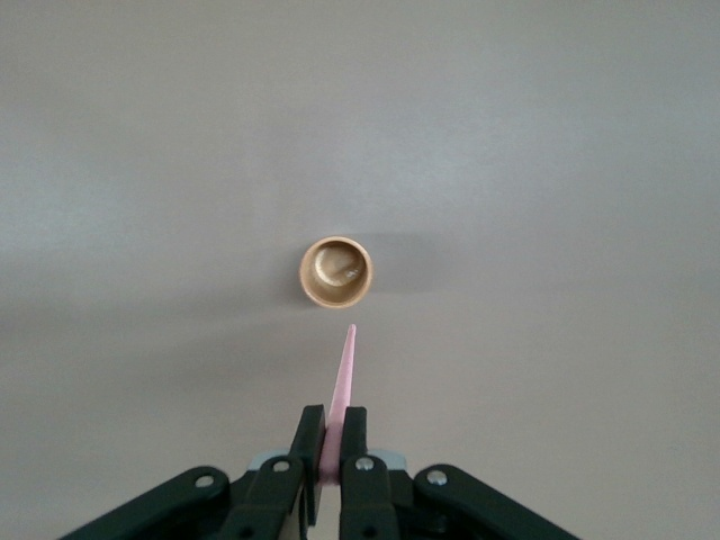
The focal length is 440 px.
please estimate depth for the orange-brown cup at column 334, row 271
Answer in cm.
59.2 cm
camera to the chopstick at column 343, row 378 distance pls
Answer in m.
0.210 m
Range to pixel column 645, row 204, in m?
0.602 m
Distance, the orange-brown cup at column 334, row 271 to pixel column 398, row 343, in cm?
14.0 cm
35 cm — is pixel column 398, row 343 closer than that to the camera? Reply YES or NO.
NO
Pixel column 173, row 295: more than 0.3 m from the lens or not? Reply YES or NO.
YES
